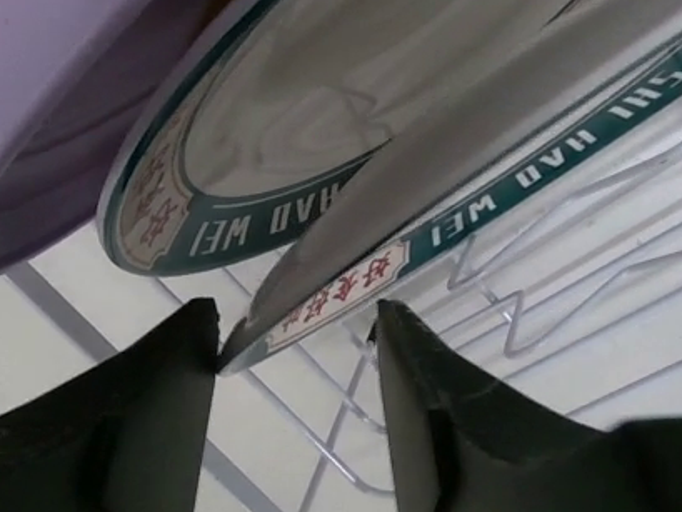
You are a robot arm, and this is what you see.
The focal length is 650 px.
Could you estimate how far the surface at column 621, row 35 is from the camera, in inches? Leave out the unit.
3.3

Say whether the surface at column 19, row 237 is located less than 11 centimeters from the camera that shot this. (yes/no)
No

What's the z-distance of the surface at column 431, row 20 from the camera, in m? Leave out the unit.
0.149

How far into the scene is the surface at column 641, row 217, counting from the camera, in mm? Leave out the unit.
258

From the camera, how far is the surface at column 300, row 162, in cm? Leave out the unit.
19.2

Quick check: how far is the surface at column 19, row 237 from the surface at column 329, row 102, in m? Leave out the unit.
0.079

